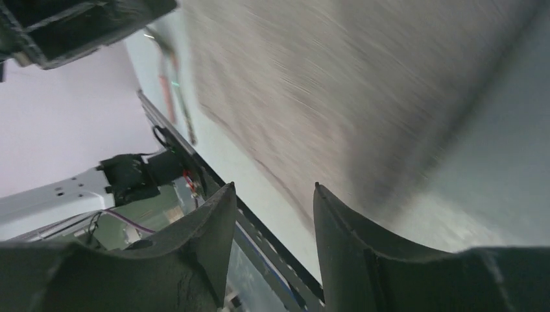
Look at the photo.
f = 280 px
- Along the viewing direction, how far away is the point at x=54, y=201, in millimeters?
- 429 millimeters.
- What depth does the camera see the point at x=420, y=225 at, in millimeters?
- Estimated at 140 millimeters.
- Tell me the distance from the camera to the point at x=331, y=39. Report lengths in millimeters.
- Its depth is about 138 millimeters.
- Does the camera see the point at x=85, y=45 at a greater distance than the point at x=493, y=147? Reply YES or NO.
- YES
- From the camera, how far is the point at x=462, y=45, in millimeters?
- The depth is 93 millimeters.
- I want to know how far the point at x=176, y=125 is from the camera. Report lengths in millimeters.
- 525 millimeters or so.
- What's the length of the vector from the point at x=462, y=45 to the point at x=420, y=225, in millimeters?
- 87 millimeters
